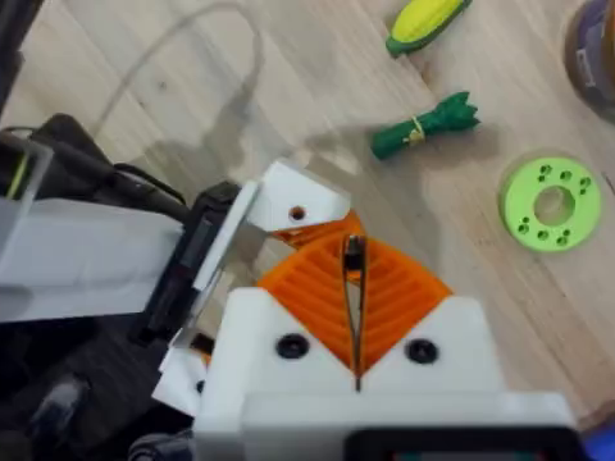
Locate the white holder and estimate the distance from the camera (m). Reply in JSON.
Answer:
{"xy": [301, 202], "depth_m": 0.272}

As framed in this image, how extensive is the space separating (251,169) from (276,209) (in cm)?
19.2

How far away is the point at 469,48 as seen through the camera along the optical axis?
41.5 cm

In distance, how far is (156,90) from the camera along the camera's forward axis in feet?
1.48

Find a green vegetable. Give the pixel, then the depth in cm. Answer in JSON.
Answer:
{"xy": [423, 128], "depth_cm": 41.1}

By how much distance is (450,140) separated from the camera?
431 mm

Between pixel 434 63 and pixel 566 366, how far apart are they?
1.083 feet

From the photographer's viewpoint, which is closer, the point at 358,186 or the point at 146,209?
the point at 146,209

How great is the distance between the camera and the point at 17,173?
17.1 centimetres

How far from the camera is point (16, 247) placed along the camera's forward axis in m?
0.20

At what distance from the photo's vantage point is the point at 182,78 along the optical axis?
1.465ft

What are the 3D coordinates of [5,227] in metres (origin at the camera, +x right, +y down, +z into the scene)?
(-0.118, -0.001, 0.194)

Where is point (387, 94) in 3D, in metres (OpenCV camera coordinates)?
(0.075, -0.127, 0.430)

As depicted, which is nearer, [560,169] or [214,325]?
[560,169]

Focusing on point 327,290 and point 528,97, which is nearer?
point 327,290

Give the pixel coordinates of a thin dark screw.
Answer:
(350, 256)

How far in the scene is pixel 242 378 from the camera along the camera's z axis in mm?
132

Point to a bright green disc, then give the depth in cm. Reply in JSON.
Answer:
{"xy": [550, 202], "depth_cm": 42.9}

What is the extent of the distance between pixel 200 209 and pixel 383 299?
0.456ft

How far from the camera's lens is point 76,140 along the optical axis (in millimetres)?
458

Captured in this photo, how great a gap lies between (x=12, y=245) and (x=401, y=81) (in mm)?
338
